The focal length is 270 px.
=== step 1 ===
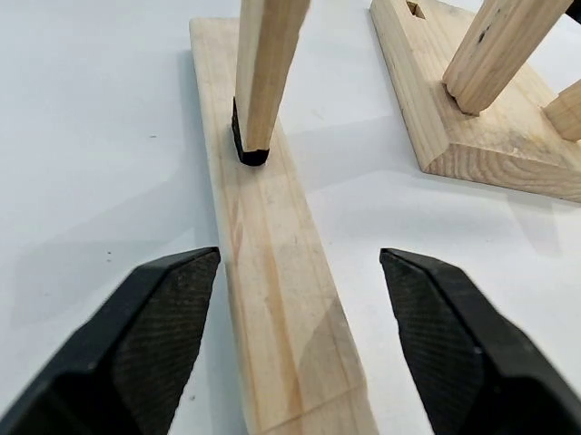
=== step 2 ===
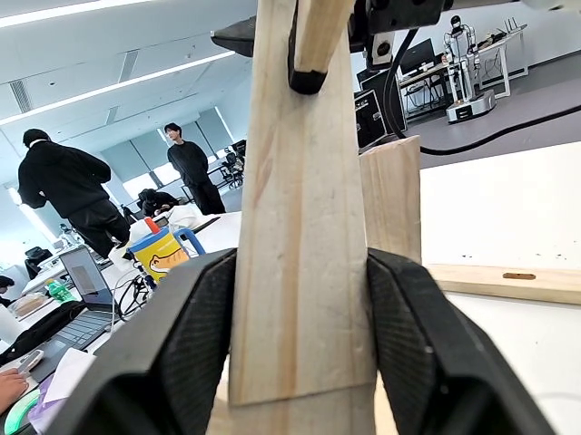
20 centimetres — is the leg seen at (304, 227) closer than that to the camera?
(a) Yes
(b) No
(a)
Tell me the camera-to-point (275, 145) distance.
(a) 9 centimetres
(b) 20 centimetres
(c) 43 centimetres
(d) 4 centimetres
(a)
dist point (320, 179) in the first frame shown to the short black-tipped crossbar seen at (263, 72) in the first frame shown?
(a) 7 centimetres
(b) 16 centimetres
(a)
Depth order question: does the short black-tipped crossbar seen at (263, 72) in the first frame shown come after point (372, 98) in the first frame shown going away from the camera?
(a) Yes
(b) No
(b)
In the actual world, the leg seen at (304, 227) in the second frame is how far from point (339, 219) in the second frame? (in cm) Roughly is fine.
1 centimetre
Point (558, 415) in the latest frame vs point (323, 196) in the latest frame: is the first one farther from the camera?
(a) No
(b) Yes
(b)
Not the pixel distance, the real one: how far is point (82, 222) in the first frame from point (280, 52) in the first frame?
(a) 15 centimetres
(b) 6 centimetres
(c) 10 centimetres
(c)
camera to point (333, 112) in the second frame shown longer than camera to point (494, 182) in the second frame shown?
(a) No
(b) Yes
(a)
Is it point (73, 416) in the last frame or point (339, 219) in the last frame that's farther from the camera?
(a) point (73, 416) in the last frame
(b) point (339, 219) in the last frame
(b)
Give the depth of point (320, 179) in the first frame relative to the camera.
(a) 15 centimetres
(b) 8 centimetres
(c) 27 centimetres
(a)
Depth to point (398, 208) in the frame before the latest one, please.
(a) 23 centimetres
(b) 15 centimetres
(b)
